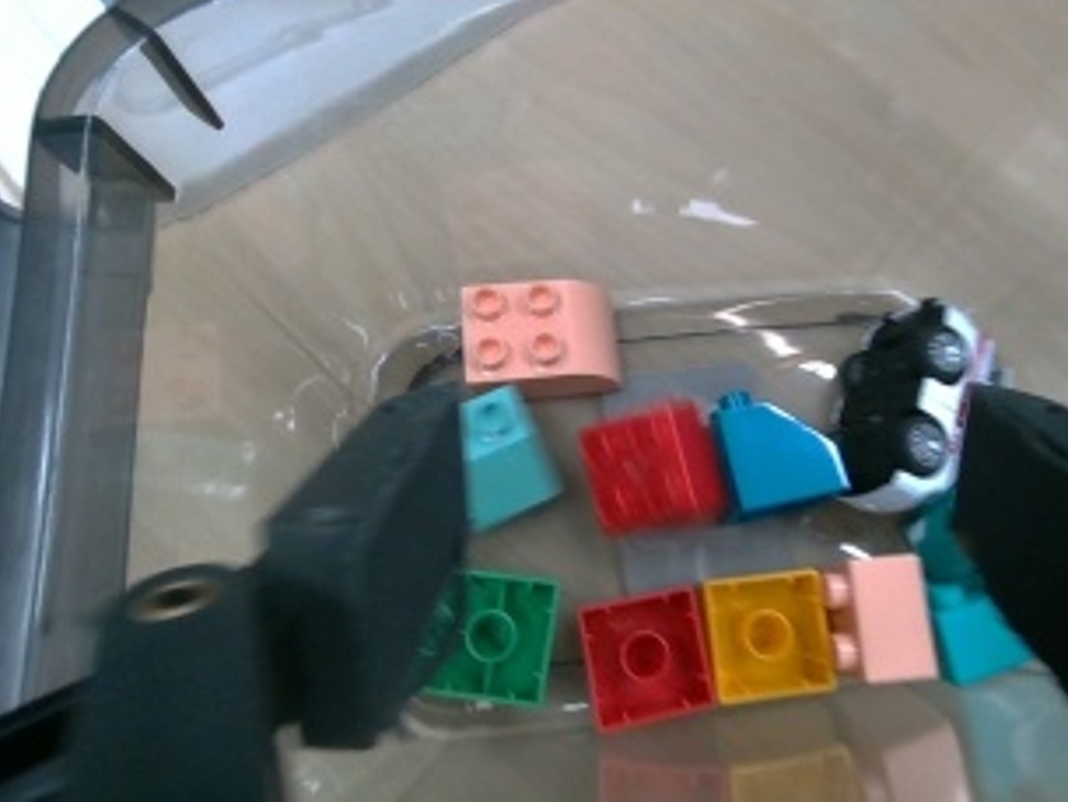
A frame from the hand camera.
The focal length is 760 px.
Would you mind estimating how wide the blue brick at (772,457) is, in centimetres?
3.0 cm

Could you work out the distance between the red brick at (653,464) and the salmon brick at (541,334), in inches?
2.1 in

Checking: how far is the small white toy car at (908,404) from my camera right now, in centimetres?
21.3 cm

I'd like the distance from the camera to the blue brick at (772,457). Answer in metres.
0.210 m

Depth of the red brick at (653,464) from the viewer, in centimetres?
20.7 cm

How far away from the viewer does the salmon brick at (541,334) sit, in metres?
0.226 m

